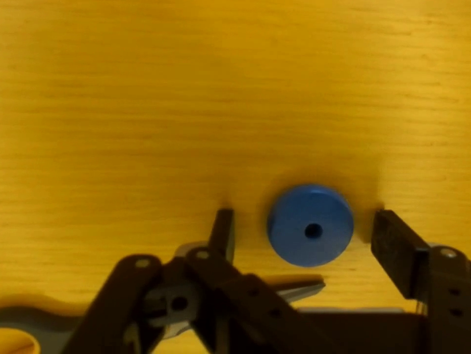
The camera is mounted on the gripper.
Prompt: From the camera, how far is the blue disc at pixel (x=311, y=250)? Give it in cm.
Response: 15.9

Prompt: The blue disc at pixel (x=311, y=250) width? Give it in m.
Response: 0.037

